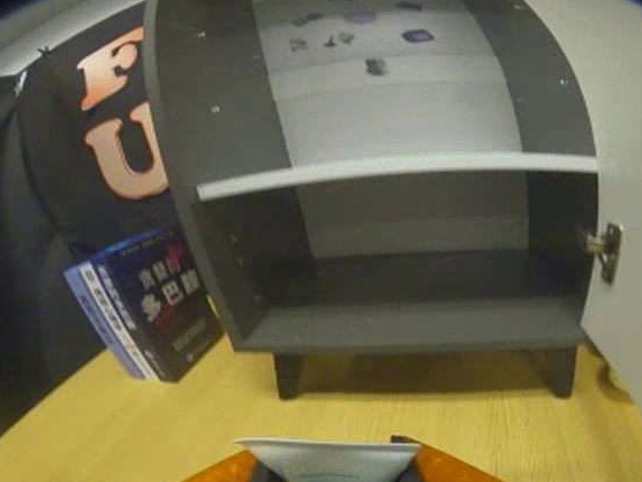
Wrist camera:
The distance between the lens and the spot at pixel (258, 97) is 595 millimeters.
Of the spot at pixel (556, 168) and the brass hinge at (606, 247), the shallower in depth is the brass hinge at (606, 247).
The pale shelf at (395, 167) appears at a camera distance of 377 millimeters.
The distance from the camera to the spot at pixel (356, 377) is 498 millimeters.
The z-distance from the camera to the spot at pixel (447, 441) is 345 millimeters.
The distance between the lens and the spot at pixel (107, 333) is 560 millimeters.
